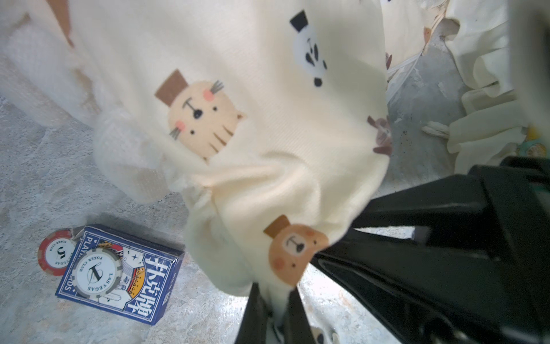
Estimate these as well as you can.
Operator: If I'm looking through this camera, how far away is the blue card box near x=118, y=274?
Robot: 17.2 cm.
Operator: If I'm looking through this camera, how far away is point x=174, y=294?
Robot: 19.6 cm.
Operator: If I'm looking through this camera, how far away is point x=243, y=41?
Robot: 9.0 cm.
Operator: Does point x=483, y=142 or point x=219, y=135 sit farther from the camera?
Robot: Point x=483, y=142.
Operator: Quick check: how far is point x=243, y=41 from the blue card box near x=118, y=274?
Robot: 20.6 cm.
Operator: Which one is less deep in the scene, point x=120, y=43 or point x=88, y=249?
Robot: Point x=120, y=43.
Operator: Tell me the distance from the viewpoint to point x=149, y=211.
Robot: 20.1 cm.
